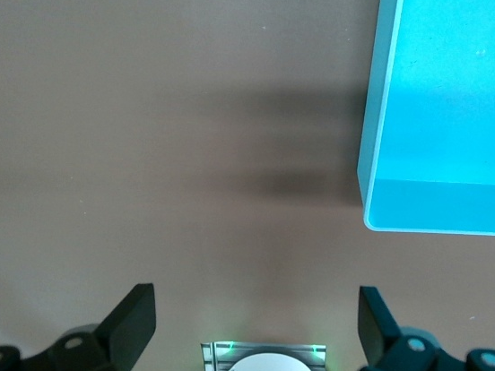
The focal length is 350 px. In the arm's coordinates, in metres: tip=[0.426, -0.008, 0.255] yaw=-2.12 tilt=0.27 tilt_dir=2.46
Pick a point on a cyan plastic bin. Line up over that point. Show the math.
Cyan plastic bin: pixel (464, 144)
Spot straight below the gripper: (278, 137)
Gap right in the image ≈ 0.217 m
Gap up in the image ≈ -0.007 m
Image right, in the arm's axes = (cos(yaw), sin(yaw)) = (cos(-2.12), sin(-2.12)) = (-0.522, -0.853)
Image up, in the arm's axes = (-sin(yaw), cos(yaw)) = (0.853, -0.522)
Move = gap right × image right + gap up × image up = 0.217 × (-0.522, -0.853) + (-0.007) × (0.853, -0.522) = (-0.119, -0.181) m
Target = tip + move = (0.426, -0.008) + (-0.119, -0.181) = (0.307, -0.189) m
Length of the move = √((-0.119)² + (-0.181)²) = 0.217 m
Lined up before the move (within 0.02 m)? 0.217 ≥ 0.02, so no
